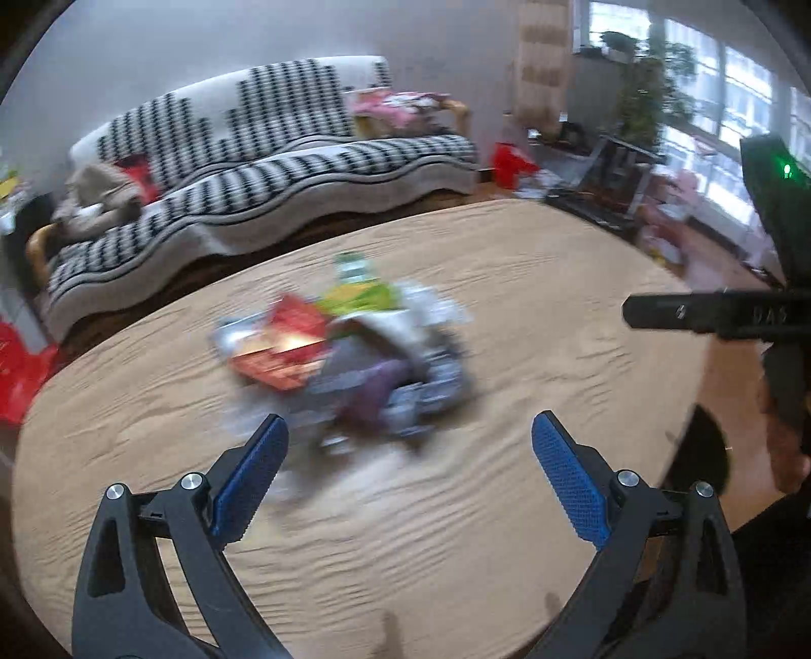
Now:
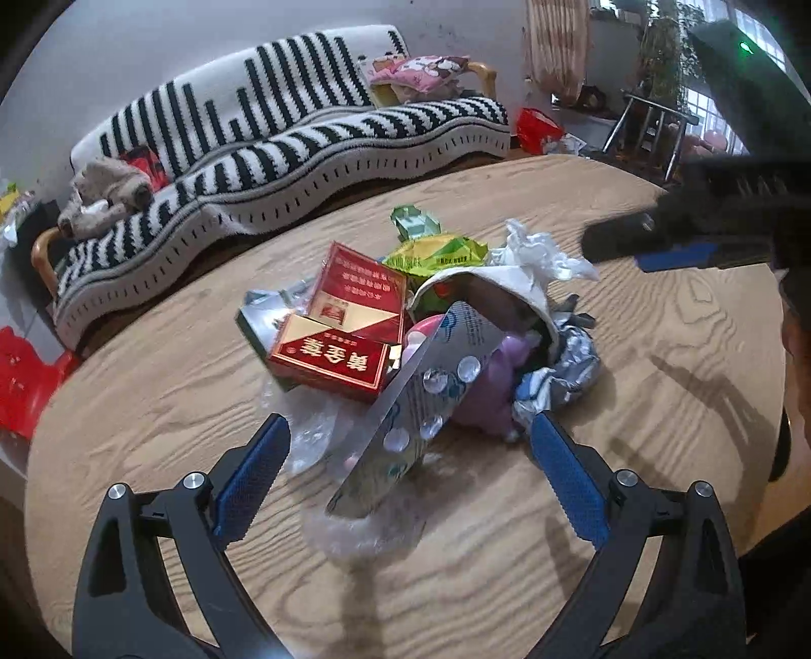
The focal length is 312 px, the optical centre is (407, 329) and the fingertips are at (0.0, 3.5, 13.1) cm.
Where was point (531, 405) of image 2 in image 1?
[396, 410]
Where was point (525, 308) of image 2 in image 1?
[400, 343]
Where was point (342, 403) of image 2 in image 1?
[279, 396]
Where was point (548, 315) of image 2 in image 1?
[417, 348]
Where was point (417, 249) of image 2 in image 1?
[342, 293]
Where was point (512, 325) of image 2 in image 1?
[391, 353]
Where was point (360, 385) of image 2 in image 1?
[281, 387]
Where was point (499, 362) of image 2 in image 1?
[374, 379]
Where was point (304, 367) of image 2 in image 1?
[252, 372]
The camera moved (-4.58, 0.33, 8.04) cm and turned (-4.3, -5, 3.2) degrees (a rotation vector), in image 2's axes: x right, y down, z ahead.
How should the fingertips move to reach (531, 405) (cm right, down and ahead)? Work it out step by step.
Match in image 1: (396, 410)
Lens distortion: too large to triangulate
Depth by eye ≈ 14.4 cm
Right of the camera ≈ 6.3 cm
Down from the camera ≈ 3.8 cm
From the fingertips = (right, down, depth) − fingertips = (6.3, 3.8, 14.4) − (0.0, 3.5, 13.1) = (6.3, 0.3, 1.3) cm
If I closed now, would that point be between the fingertips? no
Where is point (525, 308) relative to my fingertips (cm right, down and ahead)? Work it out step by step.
Match in image 1: (400, 343)
Lens distortion: small
Without the rotation = (400, 343) rotated by (4.3, 5, -3.2) degrees = (427, 319)
Parallax in x = 427 − 525 = -98 px
Pixels from centre = 427 − 407 = 20 px
Depth = (focal length × move right − pixels from centre × move ahead) ÷ parallax = (312 × (-4.58) − 20 × 8.04) ÷ (-98) = (-1428.96 − 160.8) ÷ (-98) = -1589.76 ÷ (-98) = 16.2 cm
Right of the camera ≈ 6.5 cm
Down from the camera ≈ -1.1 cm
From the fingertips = (right, down, depth) − fingertips = (6.5, -1.1, 16.2) − (0.0, 3.5, 13.1) = (6.5, -4.6, 3.1) cm
If I closed now, would that point be between the fingertips? no
